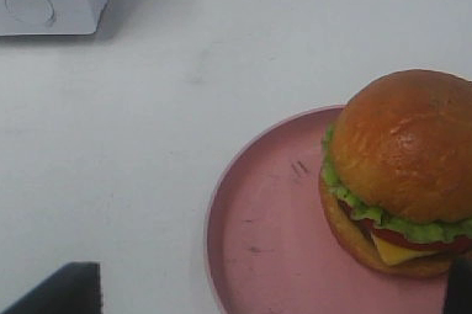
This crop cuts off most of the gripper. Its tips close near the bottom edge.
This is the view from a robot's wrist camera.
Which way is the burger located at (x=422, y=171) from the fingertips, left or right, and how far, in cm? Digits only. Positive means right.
+8.4
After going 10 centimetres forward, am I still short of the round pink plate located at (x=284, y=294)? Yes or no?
Yes.
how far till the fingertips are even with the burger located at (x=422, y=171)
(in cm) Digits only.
19.7
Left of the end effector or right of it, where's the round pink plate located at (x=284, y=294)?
right
